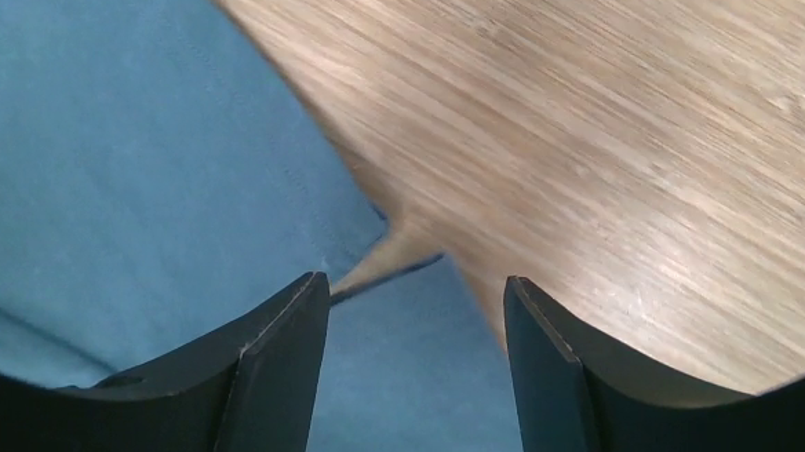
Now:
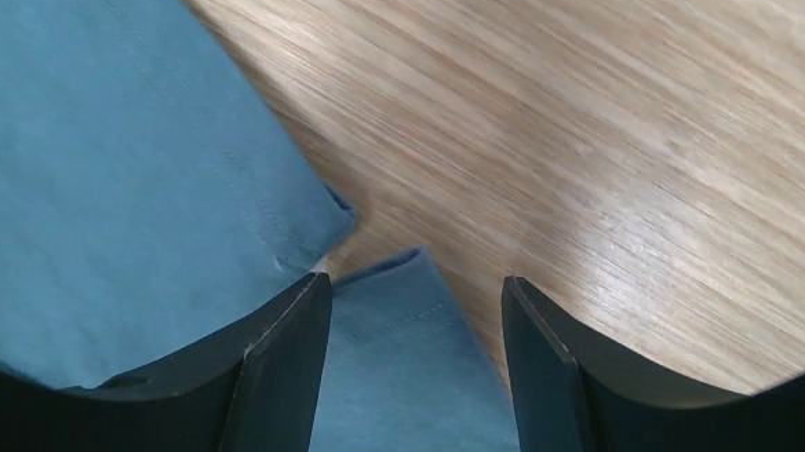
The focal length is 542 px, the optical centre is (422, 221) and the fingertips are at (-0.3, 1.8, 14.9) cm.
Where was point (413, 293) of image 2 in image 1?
[436, 291]
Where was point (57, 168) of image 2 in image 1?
[142, 183]
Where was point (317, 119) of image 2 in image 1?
[361, 144]
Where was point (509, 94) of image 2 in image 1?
[520, 125]
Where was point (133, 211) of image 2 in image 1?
[202, 219]
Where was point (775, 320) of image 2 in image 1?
[748, 318]
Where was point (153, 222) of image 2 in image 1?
[219, 228]
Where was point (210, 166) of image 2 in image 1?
[271, 181]
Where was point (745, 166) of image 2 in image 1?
[716, 186]
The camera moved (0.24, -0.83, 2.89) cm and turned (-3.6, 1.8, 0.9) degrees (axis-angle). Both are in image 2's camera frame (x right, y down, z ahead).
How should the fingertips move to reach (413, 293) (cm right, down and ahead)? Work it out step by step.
In image 1: (436, 291)
Lens distortion: small
With the camera's turn undone = (436, 291) rotated by (3.6, -1.8, -0.9) degrees = (420, 256)
Parallax in y = 256 − 293 = -37 px
Pixels from centre = 256 − 221 = 35 px
Depth = (focal length × move down − pixels from centre × move ahead) ÷ parallax = (542 × (-0.83) − 35 × 2.89) ÷ (-37) = (-449.86 − 101.15) ÷ (-37) = -551.01 ÷ (-37) = 14.9 cm
Right of the camera = (x − centre x) × depth ÷ focal length = (413 − 422) × 14.9 ÷ 542 = -0.2 cm
Down from the camera = (y − centre y) × depth ÷ focal length = (293 − 221) × 14.9 ÷ 542 = 2.0 cm
Offset = (right, down, depth) − fingertips = (-0.2, 2.0, 14.9) − (-0.3, 1.8, 14.9) = (0.1, 0.2, 0.0) cm
Would the fingertips close on that exact spot? yes
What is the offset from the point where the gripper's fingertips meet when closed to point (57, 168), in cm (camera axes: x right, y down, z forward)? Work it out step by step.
In image 1: (142, 183)
Lens distortion: small
With the camera's turn undone = (142, 183) rotated by (3.6, -1.8, -0.9) degrees = (117, 152)
Parallax in x = 117 − 57 = 60 px
Pixels from centre = 117 − 422 = -305 px
Depth = (focal length × move right − pixels from centre × move ahead) ÷ parallax = (542 × 0.24 − (-305) × 2.89) ÷ 60 = (130.08 − (-881.45)) ÷ 60 = 1011.53 ÷ 60 = 16.9 cm
Right of the camera ≈ -11.6 cm
Down from the camera ≈ -1.7 cm
Offset = (right, down, depth) − fingertips = (-11.6, -1.7, 16.9) − (-0.3, 1.8, 14.9) = (-11.3, -3.5, 2.0) cm
Would the fingertips close on that exact spot? no
